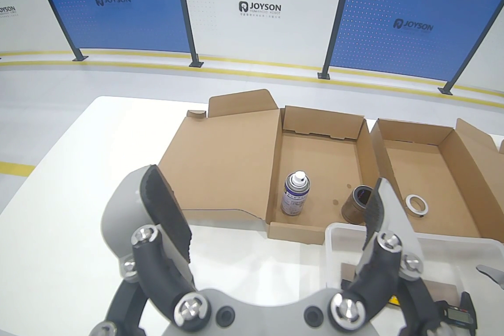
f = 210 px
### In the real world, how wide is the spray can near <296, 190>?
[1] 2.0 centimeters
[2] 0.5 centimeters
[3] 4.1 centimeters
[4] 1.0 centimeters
3

